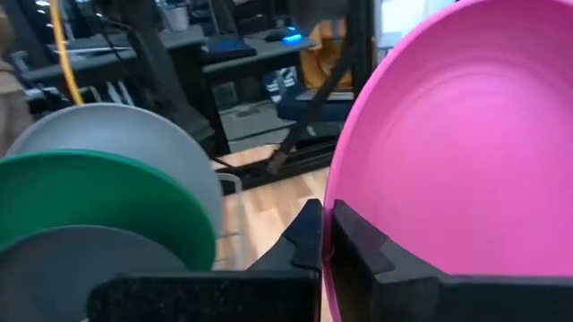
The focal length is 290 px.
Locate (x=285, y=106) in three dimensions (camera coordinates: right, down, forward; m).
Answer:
(-0.019, -0.294, 1.497)

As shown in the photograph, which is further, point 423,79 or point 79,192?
point 79,192

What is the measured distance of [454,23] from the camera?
0.405 ft

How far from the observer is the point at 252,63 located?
851 mm

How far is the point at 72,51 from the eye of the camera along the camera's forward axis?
2.412 ft

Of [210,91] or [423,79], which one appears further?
[210,91]

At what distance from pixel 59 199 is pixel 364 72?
47.1cm

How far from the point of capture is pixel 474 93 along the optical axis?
0.465 ft

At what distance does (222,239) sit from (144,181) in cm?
23.2

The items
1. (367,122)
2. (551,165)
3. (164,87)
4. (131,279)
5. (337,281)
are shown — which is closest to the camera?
(131,279)

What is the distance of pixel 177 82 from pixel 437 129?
1.569 feet

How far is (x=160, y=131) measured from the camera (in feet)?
1.175

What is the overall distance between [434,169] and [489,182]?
0.032 metres

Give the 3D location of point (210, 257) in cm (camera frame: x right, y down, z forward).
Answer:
(-8.4, 10.0, 31.0)

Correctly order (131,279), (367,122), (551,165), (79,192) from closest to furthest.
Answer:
(131,279)
(367,122)
(551,165)
(79,192)

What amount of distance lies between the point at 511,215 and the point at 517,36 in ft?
0.288

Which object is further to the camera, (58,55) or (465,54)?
(58,55)

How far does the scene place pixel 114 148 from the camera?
33.9 centimetres

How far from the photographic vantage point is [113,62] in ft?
2.420

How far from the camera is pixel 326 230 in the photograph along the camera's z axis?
3.53 inches

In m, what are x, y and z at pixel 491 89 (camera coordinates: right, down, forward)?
(0.101, -0.037, 0.143)

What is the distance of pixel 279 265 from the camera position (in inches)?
2.38

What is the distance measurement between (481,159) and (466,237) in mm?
40
